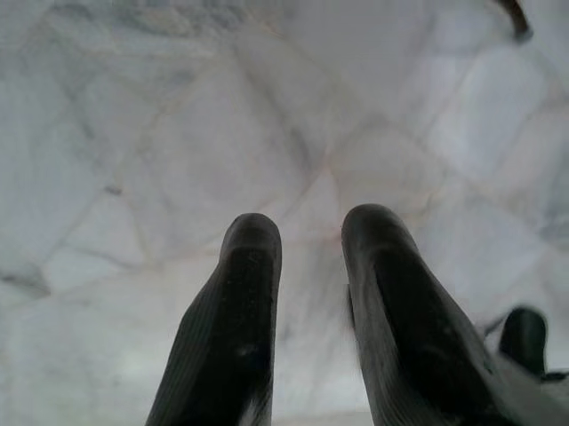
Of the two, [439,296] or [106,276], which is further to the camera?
[106,276]

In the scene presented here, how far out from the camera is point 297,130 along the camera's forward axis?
68.5 centimetres

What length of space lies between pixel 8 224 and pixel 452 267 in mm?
882

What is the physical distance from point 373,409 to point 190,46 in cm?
77.6

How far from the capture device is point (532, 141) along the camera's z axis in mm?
672

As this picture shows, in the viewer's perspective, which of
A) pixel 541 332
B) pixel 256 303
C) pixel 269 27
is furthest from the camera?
pixel 269 27

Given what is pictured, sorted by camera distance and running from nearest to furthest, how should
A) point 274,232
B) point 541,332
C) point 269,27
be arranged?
point 274,232
point 541,332
point 269,27

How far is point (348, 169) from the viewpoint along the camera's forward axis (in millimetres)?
673

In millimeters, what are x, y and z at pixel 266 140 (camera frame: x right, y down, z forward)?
(-38, -141, 686)

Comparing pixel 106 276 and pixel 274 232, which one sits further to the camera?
pixel 106 276

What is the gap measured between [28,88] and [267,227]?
973 millimetres

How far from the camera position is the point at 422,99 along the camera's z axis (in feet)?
2.249

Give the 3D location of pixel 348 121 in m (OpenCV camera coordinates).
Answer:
(0.118, -0.178, 0.683)

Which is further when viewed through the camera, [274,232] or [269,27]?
[269,27]

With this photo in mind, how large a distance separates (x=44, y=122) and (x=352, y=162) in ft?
2.208

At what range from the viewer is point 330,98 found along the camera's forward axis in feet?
2.262

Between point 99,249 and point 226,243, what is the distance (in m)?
0.705

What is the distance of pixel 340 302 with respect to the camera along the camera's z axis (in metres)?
0.649

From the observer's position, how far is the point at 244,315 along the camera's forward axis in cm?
6.0

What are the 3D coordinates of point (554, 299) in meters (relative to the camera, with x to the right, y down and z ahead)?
(0.482, 0.152, 0.639)

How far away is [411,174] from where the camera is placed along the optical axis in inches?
26.37

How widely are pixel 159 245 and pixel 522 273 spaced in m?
0.672

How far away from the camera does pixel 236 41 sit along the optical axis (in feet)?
2.329
